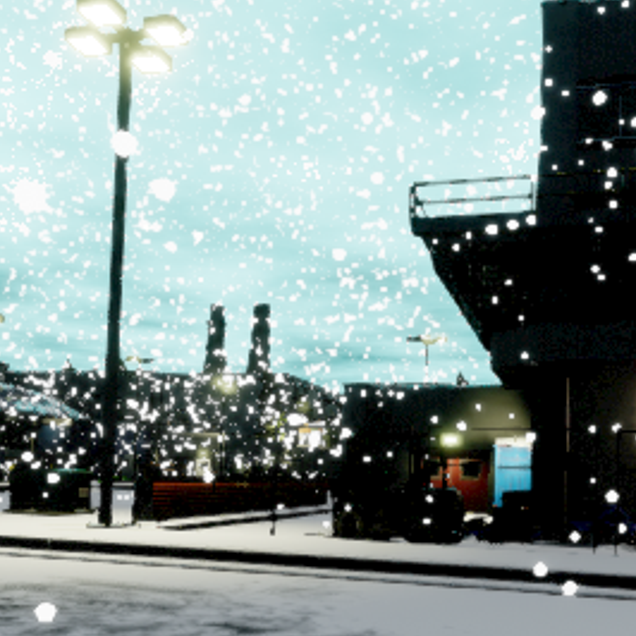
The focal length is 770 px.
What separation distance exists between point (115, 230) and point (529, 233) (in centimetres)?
1066

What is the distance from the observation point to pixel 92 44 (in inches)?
676

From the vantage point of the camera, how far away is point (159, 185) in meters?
4.40

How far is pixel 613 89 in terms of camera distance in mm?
22569

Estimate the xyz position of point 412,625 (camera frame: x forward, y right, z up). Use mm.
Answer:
(7084, 936, -3040)

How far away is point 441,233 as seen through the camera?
65.3 feet

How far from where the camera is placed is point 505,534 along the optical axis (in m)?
17.1

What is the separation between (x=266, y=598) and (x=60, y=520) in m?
9.67

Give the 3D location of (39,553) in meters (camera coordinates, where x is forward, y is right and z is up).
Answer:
(11.84, -4.35, -3.76)

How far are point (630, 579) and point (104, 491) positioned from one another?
10.0 m

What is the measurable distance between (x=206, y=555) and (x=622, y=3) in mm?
18641

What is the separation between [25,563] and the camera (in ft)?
36.5

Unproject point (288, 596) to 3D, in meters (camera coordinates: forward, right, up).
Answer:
(8.66, -0.35, -3.32)

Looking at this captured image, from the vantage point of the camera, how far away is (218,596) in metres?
8.54

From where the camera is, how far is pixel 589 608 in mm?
8275

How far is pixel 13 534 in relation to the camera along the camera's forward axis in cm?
1255
